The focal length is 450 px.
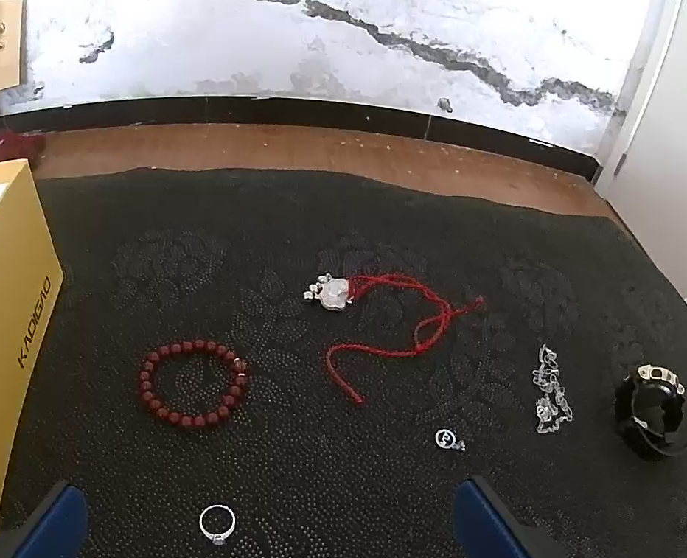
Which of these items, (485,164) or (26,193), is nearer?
(26,193)

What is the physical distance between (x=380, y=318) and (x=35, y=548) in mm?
279

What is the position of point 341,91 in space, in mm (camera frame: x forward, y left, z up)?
(1499, -14, 659)

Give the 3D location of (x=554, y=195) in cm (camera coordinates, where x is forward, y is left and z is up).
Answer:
(158.6, -81.2, 34.0)

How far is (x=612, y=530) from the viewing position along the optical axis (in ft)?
0.761

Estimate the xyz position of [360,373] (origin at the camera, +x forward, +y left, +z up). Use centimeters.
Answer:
(28.8, -1.2, -6.0)

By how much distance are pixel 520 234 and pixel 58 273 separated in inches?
16.93

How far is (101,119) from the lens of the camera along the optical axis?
1401 mm

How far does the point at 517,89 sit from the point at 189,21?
1.171 metres

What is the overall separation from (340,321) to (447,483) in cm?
13.3

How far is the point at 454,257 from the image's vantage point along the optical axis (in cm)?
39.7

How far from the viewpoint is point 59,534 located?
7.5 centimetres

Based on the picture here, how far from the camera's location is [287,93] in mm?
1478

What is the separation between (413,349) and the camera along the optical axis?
310mm

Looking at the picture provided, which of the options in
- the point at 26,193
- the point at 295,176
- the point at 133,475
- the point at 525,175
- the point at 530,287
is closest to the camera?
the point at 133,475

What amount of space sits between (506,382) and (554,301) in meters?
0.125

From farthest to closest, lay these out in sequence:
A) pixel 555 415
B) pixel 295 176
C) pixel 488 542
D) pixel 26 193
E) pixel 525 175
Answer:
1. pixel 525 175
2. pixel 295 176
3. pixel 555 415
4. pixel 26 193
5. pixel 488 542

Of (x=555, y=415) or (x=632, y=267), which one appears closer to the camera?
(x=555, y=415)

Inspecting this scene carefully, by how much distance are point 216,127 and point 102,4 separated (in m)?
0.609

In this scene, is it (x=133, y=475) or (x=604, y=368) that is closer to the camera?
(x=133, y=475)

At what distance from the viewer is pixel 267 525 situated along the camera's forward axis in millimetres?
204

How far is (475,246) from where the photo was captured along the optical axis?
1.369 feet

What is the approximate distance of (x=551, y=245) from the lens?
0.453 metres
